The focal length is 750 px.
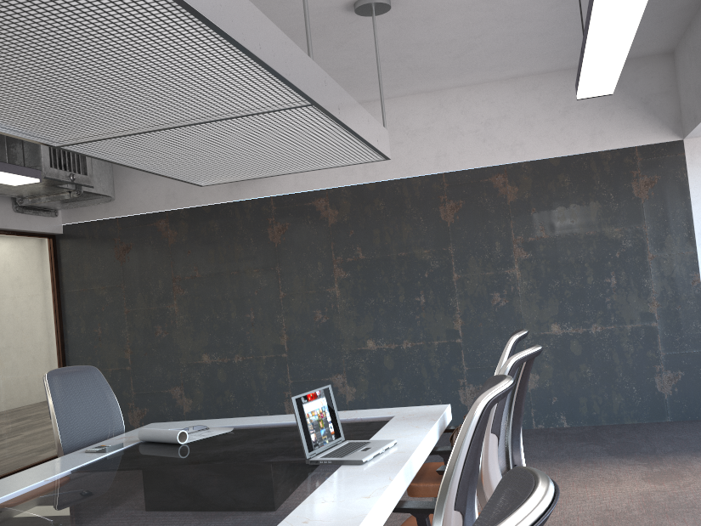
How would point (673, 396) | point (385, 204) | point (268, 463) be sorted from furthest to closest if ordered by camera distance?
point (385, 204) → point (673, 396) → point (268, 463)

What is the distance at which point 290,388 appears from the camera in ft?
25.4

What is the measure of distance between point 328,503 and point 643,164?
18.1 feet

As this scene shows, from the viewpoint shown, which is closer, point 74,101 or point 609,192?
point 74,101

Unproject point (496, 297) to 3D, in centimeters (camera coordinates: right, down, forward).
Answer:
(141, 34, 724)

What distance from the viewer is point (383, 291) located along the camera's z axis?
24.7 feet

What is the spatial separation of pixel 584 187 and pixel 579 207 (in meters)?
0.20

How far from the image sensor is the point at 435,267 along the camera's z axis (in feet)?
24.3

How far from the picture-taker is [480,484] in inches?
106

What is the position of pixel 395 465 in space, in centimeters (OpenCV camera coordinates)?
(18, 79, 293)

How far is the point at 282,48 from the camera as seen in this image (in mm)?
2952

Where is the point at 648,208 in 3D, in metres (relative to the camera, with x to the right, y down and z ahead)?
(2.75, -0.50, 6.91)

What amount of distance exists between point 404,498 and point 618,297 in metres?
3.05

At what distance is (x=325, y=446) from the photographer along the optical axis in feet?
10.7

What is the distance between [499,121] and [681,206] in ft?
6.07

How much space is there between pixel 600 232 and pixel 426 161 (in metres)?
1.79

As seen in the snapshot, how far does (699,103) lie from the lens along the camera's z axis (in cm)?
605

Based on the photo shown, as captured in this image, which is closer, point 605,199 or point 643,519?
point 643,519

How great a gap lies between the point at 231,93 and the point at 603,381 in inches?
201

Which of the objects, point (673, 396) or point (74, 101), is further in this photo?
point (673, 396)

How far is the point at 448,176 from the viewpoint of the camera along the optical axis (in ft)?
24.2

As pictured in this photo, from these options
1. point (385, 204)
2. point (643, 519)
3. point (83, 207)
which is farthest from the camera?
point (83, 207)

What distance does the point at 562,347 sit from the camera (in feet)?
23.2
